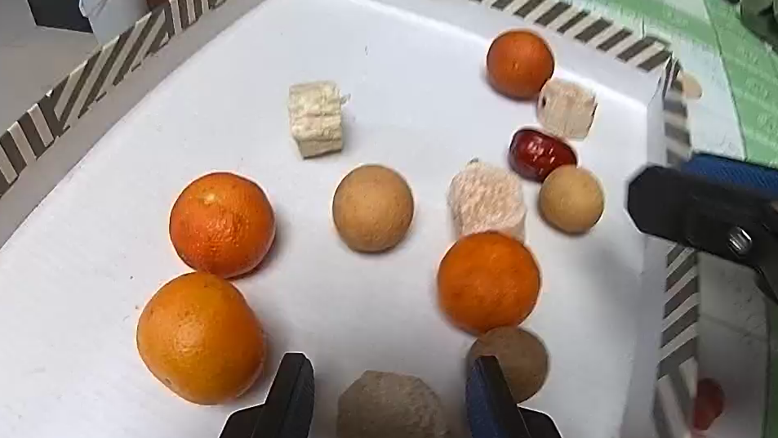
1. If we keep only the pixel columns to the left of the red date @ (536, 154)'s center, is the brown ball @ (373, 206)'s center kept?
Yes.
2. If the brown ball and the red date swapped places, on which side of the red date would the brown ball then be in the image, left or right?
Right.
